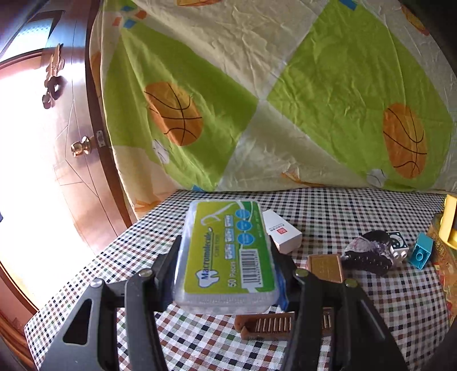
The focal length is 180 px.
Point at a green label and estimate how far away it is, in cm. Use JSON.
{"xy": [229, 254], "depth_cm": 8.7}
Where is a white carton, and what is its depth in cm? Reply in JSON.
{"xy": [286, 236], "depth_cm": 21.0}
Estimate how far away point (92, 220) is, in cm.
66.5
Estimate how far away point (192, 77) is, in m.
0.303
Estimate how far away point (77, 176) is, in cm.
55.1
